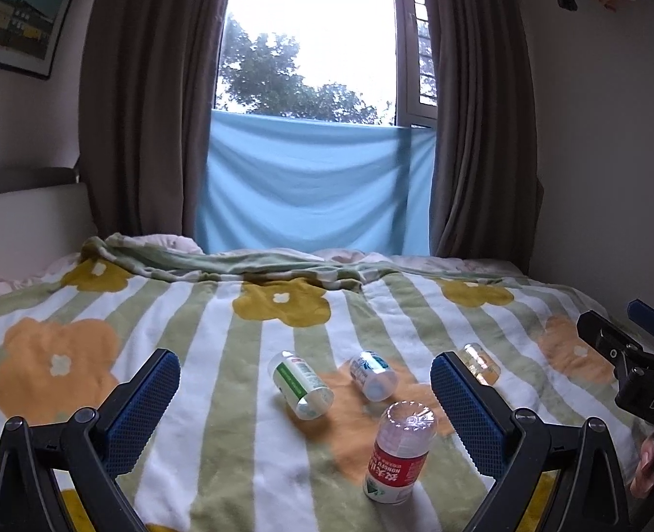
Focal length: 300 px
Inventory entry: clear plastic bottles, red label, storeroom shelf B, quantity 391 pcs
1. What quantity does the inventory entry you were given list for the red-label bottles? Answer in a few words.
391 pcs
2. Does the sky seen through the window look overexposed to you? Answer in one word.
Yes
3. Which is the more distant of the red-label cup @ (398, 449) and the blue-label cup @ (372, 374)? Format: JSON
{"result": "blue-label cup"}
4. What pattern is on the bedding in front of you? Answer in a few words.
Green and white stripes with flowers
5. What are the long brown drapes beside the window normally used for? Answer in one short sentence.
They are used to block light and give privacy.
